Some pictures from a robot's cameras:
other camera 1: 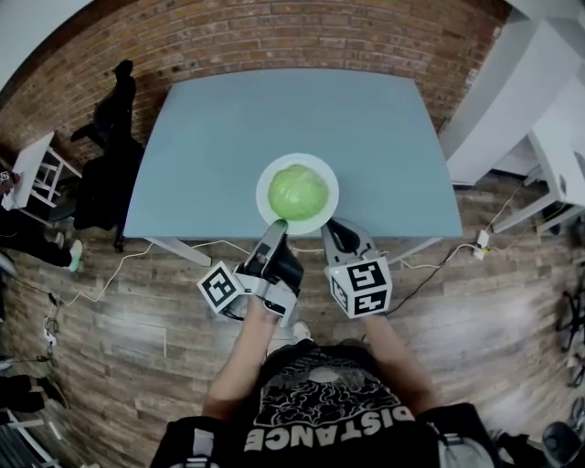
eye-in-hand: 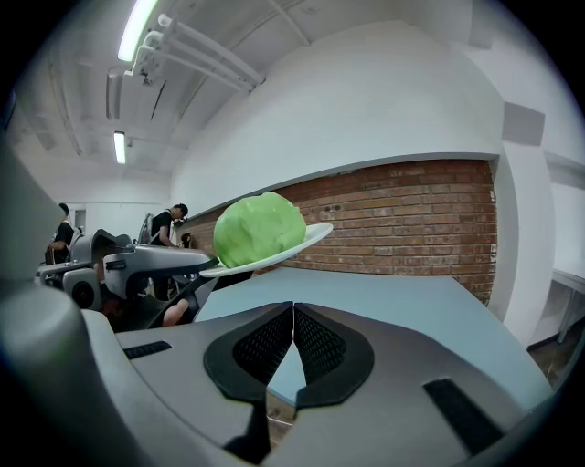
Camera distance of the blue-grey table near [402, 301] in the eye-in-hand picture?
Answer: 41.5 cm
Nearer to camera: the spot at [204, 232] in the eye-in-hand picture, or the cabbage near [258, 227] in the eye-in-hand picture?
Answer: The cabbage near [258, 227] in the eye-in-hand picture
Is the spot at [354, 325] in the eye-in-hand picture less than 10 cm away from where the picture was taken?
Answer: Yes
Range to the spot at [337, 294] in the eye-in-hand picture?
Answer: 57.6 cm
